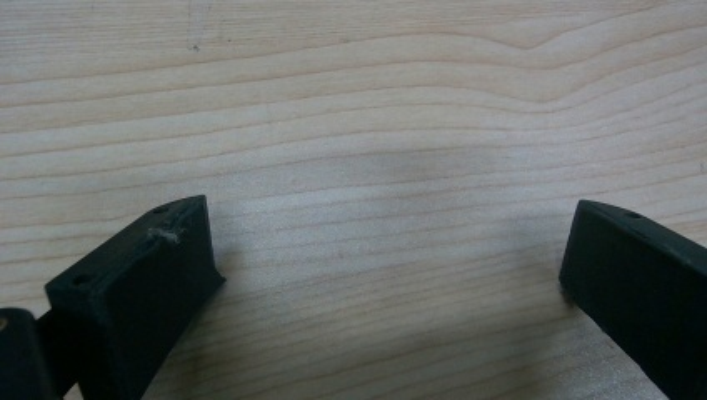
Q: How far back from the lens is pixel (607, 342)? Measure in centimeters. No need to be exact. Say it as you would aloud.
A: Nine centimetres
Q: Quick one: how much further out is pixel (340, 39) than pixel (89, 275)? Measure in centimeters. No need to be exact. Say it as you would aloud.
A: Eight centimetres
Q: I'd like the distance from the camera to pixel (330, 69). Measure in centimeters. No need to be exact. Say it as you would aloud.
A: Thirteen centimetres
Q: What's the distance between pixel (89, 275) and pixel (20, 270)? Measure in centimeters. No need to be exact. Say it as you would aloud.
A: Six centimetres
Q: Tell me the distance from the camera to pixel (382, 32). Measure in centimeters. No need to be exact. Say it as you would aloud.
A: Fourteen centimetres
